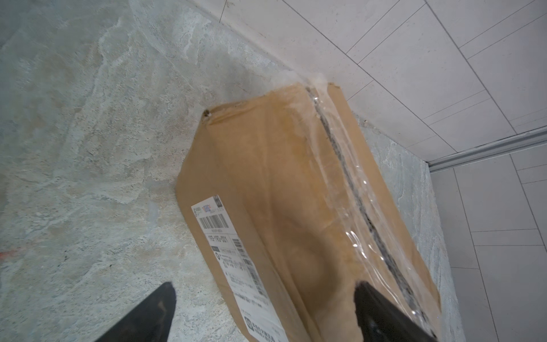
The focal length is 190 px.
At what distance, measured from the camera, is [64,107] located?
0.192m

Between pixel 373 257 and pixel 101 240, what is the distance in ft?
0.754

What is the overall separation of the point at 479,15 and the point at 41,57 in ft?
1.969

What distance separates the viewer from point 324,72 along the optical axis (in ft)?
1.391

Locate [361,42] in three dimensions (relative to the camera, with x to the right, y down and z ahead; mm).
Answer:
(188, -250, 365)

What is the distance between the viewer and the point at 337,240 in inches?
4.14

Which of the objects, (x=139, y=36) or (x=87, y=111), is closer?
(x=87, y=111)

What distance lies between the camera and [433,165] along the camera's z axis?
68.1 cm

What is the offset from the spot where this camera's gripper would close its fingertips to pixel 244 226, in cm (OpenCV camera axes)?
(-1.0, -2.9, 0.9)

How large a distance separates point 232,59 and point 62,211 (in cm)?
29.2

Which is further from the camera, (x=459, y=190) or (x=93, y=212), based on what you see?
(x=459, y=190)

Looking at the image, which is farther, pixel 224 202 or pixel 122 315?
pixel 122 315

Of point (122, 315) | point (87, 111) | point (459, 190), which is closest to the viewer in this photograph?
point (122, 315)

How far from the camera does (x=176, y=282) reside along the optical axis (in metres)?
0.203

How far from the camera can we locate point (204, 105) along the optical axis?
273 mm

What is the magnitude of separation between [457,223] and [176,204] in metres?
0.820

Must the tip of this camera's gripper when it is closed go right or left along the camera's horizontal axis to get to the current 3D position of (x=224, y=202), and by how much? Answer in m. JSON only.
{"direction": "left", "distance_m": 0.022}

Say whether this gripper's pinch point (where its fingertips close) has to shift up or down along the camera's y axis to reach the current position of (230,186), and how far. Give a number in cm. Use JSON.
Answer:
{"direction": "up", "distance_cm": 4.9}

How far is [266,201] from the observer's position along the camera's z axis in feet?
0.322

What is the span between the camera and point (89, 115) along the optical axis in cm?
20.1

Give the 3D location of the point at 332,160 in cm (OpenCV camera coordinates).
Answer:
(4.1, -1.2, 11.4)

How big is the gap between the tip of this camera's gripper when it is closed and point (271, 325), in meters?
0.054

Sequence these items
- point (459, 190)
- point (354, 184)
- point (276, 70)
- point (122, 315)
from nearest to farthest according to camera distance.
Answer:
point (354, 184) → point (122, 315) → point (276, 70) → point (459, 190)

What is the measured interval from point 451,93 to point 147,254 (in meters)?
0.658

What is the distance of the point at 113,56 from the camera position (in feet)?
0.746

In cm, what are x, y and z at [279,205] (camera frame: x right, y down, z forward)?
(0.8, 1.1, 10.0)

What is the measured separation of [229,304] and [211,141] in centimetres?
18.5
